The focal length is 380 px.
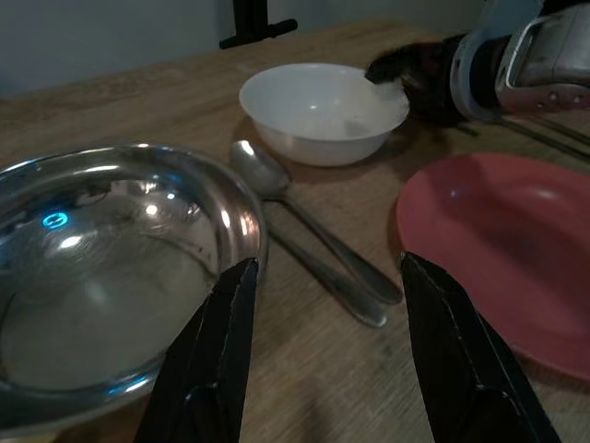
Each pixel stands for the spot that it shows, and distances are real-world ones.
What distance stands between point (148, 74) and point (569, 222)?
486 mm

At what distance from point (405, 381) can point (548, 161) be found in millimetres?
290

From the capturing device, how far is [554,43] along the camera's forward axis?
213 mm

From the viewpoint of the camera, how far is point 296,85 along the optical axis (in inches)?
15.67

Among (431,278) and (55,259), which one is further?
(55,259)

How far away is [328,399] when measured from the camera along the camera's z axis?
0.191 m

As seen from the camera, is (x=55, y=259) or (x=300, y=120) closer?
(x=55, y=259)

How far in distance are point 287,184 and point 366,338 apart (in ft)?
0.456

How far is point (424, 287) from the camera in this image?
0.296ft

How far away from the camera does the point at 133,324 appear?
19.8 cm

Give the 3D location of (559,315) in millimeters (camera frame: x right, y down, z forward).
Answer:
(160, 58, 229)

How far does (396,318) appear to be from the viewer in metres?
0.226

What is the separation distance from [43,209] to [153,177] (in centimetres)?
6.2

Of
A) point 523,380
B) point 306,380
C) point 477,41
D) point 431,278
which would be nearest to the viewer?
point 523,380

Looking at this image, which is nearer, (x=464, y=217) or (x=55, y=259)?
(x=55, y=259)

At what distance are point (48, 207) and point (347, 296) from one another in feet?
0.604

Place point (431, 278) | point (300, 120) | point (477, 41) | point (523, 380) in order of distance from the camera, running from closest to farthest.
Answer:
point (523, 380), point (431, 278), point (477, 41), point (300, 120)

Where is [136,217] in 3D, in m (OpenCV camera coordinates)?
(-0.097, -0.002, 0.227)

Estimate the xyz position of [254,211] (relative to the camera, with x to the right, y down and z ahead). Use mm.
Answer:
(-23, -5, 201)

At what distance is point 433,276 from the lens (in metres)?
0.089

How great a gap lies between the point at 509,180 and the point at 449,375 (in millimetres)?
301

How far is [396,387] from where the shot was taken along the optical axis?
0.642ft

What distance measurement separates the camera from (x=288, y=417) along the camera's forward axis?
18.3 centimetres
